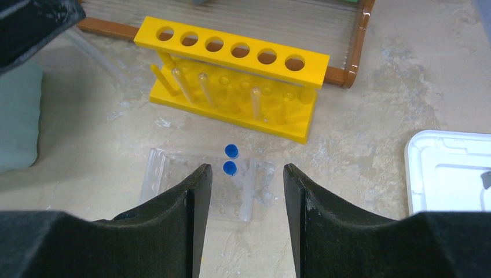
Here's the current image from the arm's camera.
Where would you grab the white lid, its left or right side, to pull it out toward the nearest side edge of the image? right
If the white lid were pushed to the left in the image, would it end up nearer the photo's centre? yes
